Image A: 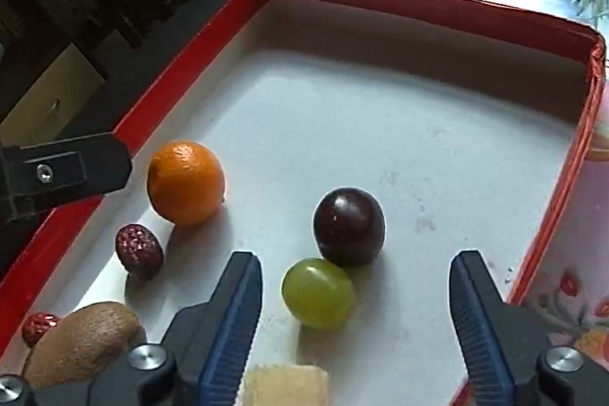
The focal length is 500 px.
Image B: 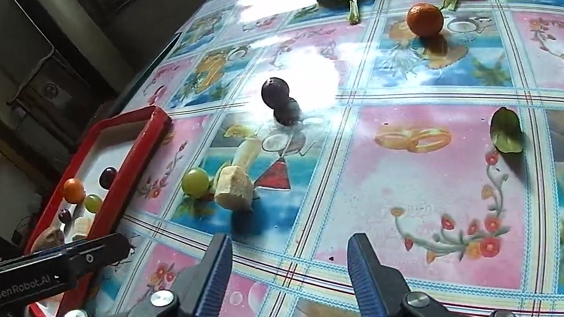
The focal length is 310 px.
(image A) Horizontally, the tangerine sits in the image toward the left.
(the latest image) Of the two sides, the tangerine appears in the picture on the right.
